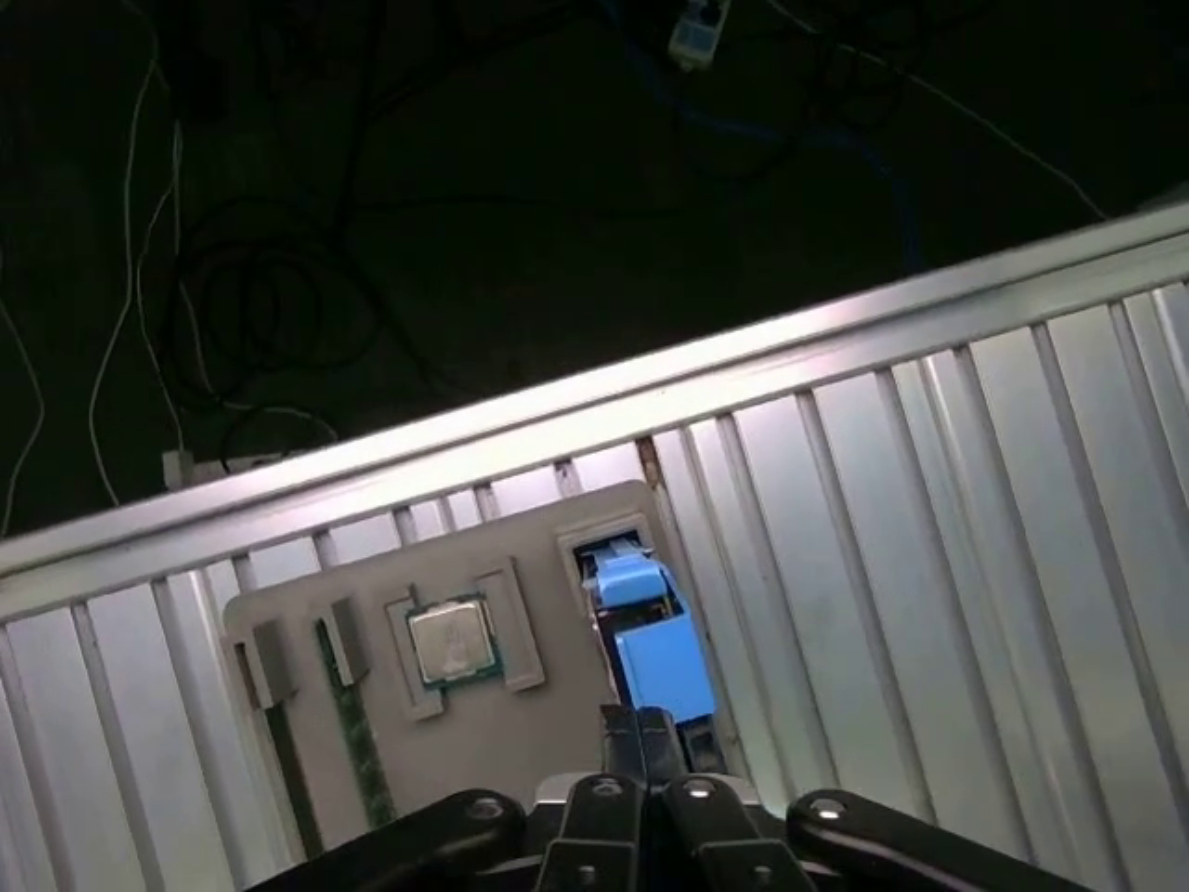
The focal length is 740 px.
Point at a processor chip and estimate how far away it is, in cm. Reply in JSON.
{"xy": [452, 632], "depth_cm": 32.4}
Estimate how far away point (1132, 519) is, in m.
0.349
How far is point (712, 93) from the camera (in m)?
1.191
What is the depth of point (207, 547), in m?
0.344
